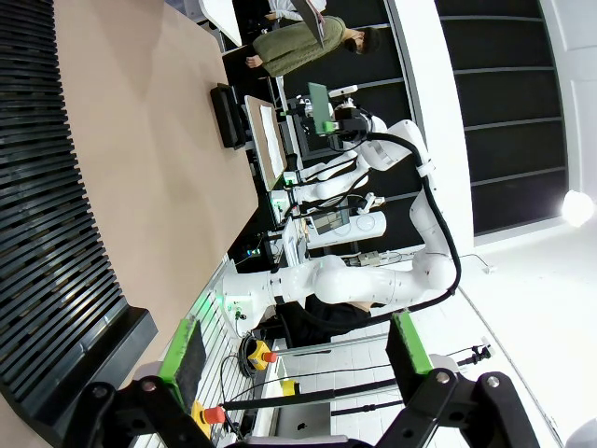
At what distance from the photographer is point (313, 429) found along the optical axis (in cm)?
104.0

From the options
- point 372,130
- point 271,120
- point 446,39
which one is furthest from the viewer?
point 446,39

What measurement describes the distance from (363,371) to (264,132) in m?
2.454

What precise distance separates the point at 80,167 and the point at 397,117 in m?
4.840

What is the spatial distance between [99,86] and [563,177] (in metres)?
6.362

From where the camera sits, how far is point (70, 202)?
10.70 inches

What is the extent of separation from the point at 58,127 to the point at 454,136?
4878mm

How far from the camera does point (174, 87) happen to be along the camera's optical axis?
0.605 metres

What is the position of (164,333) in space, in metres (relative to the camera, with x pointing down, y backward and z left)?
(0.143, -0.423, 0.182)

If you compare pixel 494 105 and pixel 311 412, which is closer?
pixel 311 412

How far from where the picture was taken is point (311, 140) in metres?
4.830

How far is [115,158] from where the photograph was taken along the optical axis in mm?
386

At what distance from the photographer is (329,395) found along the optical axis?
0.710m

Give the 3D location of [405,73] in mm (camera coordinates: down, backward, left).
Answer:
(-2193, -4255, -1513)

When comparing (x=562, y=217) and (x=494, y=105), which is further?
(x=562, y=217)

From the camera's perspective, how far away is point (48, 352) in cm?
20.1

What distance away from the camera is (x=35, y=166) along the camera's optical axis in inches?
8.95

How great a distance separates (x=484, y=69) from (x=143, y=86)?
5.089 metres

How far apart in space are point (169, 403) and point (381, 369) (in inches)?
134.80

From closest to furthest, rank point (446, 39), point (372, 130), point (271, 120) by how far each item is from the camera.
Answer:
point (372, 130), point (271, 120), point (446, 39)

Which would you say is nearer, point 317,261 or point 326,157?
point 317,261

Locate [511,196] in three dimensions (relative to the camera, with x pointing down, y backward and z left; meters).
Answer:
(-0.526, -4.690, -3.450)

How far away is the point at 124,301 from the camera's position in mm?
318
